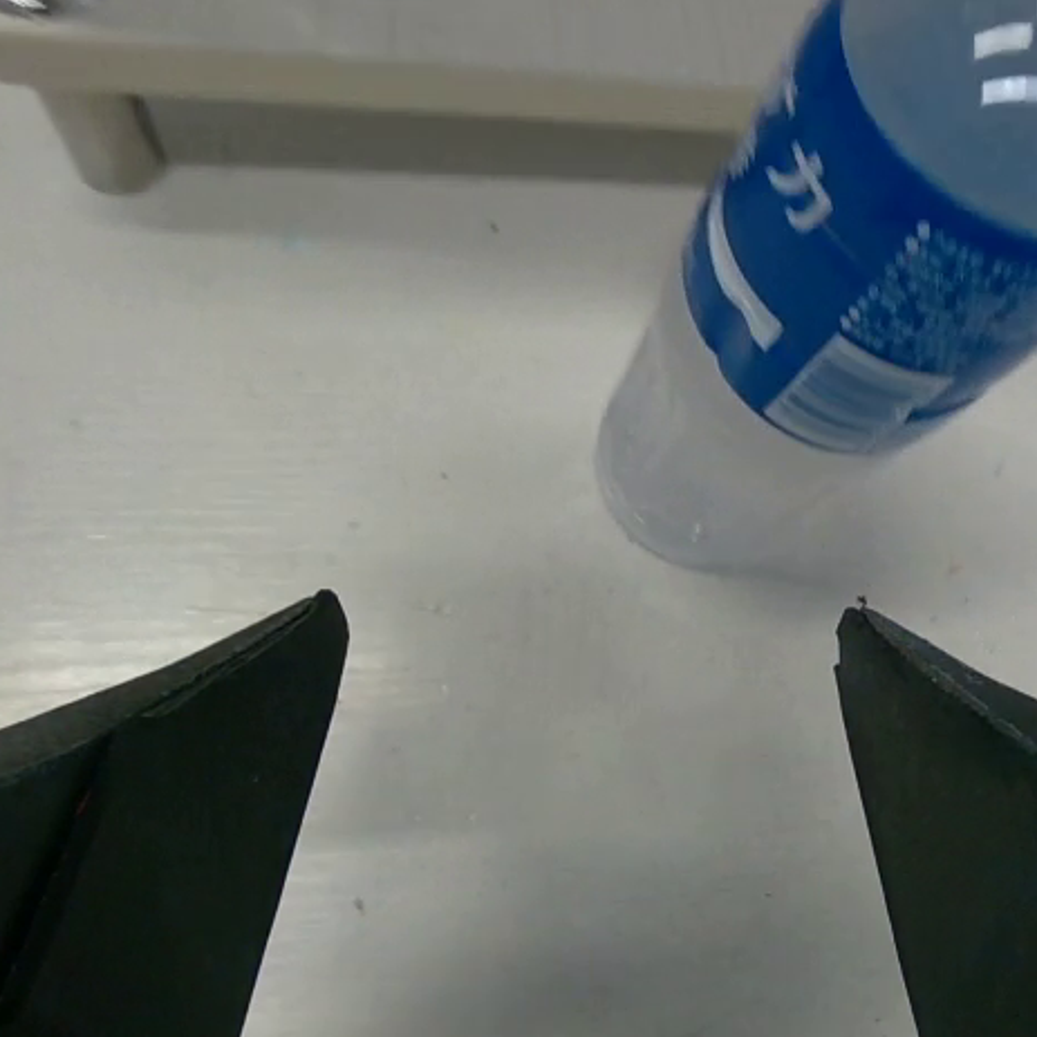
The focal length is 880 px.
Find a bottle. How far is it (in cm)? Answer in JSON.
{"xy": [970, 151], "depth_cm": 11.3}
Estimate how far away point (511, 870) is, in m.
0.225
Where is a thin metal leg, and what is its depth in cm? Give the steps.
Pixel: (104, 128)
Edge pixels: (70, 151), (144, 114)
Size in the image = √((144 − 70)² + (151 − 114)²) = 83 px
Actual size ≈ 2.4 cm
Distance from the camera = focal length × actual size / size in the image = 880 × 2.4 / 83 = 25.4 cm
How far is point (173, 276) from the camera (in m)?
0.252
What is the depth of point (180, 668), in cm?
10.9
